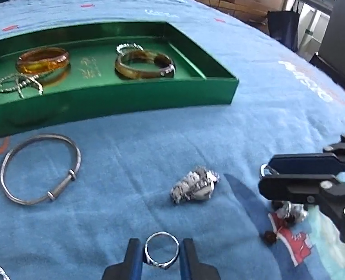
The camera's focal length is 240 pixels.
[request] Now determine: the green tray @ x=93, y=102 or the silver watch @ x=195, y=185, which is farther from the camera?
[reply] green tray
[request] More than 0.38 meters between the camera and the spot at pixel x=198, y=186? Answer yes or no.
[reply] No.
